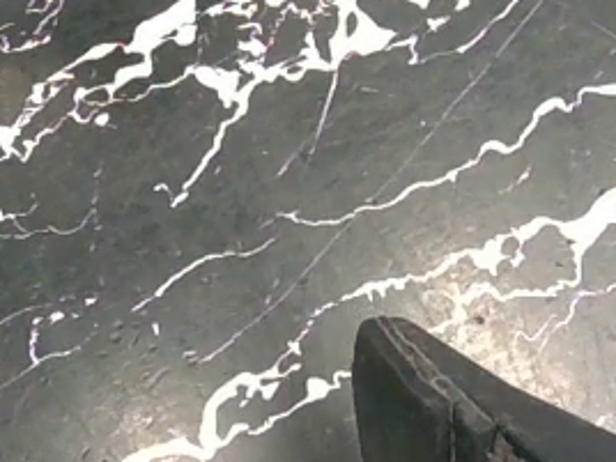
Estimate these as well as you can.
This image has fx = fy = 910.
Operator: Checking: how far is point x=407, y=125 from my camera right now?
A) 31.1 centimetres
B) 62.2 centimetres
Robot: A
Operator: How far is point x=440, y=113 from where the picture was taken?
A) 6.6 centimetres
B) 14.3 centimetres
C) 31.1 centimetres
D) 67.4 centimetres
Robot: C
Operator: Camera-to-point x=265, y=442 range?
A) 29.1 centimetres
B) 16.3 centimetres
C) 9.2 centimetres
Robot: A
Operator: Depth to point x=244, y=152, please.
A) 14.9 centimetres
B) 31.4 centimetres
C) 10.3 centimetres
D) 21.6 centimetres
Robot: B
